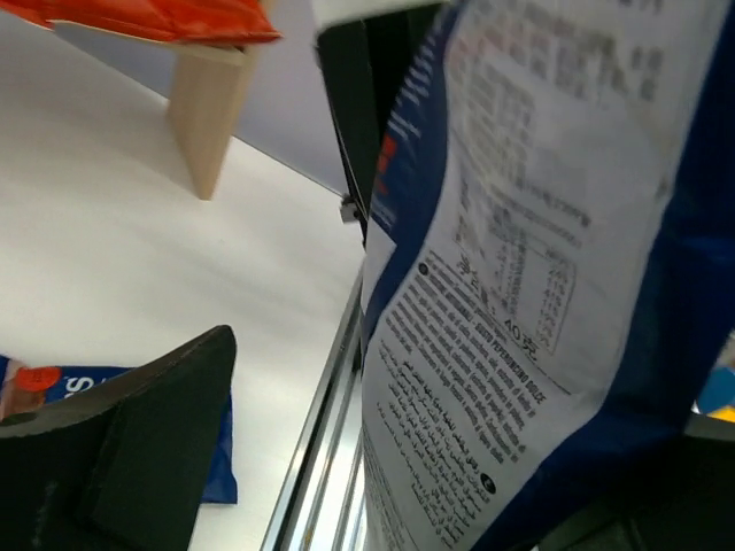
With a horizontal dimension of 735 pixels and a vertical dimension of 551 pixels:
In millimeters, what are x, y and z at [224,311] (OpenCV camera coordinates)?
(-167, 37, 515)

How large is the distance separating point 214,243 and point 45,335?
0.715 feet

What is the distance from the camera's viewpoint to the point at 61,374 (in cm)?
36.7

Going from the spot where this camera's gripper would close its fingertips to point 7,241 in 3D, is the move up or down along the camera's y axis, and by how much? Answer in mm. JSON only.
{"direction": "up", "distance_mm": 58}

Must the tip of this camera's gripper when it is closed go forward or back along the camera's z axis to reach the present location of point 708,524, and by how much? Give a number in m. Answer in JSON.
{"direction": "back", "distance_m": 0.115}

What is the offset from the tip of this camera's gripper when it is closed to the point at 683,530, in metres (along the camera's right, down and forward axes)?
(0.028, 0.002, -0.112)

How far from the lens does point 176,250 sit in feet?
1.763

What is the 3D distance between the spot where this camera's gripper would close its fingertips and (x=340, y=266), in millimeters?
517

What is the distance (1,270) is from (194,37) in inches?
11.31

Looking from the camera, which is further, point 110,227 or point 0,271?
point 110,227

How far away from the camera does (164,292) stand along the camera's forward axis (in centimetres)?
49.3

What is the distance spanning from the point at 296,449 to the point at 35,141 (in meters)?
0.488

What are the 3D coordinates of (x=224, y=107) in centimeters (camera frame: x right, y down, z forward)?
(-17.4, -20.8, 53.6)

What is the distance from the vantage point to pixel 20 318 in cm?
40.3

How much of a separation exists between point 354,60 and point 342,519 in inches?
15.85

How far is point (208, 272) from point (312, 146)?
38.0 cm

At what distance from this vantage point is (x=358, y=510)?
17.22 inches

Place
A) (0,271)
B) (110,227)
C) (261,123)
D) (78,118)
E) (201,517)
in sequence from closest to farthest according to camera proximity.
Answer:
(201,517), (0,271), (110,227), (78,118), (261,123)

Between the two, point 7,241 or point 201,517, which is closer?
point 201,517

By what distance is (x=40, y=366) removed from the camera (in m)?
0.366

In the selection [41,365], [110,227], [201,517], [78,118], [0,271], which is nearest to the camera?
[201,517]

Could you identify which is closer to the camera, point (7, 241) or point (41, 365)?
point (41, 365)

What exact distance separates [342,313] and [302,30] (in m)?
0.455

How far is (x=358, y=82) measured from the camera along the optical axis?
177mm

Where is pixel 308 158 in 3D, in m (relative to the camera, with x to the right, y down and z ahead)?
(-0.113, -0.225, 0.834)

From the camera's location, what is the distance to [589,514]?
0.179ft

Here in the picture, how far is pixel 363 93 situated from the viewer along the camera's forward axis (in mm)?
177
